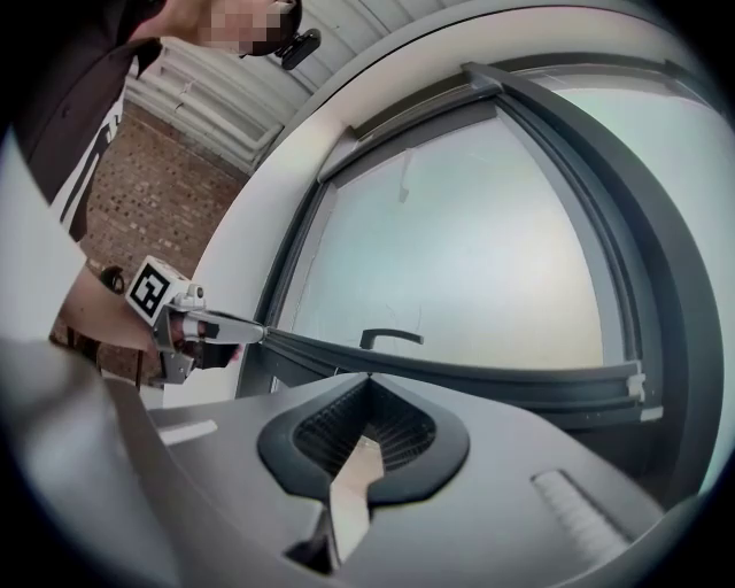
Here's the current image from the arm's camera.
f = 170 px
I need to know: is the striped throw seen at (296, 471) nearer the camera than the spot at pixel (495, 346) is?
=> There isn't a striped throw in this view.
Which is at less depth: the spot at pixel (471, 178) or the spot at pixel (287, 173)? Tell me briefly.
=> The spot at pixel (471, 178) is the nearer one.
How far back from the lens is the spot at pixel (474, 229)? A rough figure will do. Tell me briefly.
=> Looks like 303 millimetres.
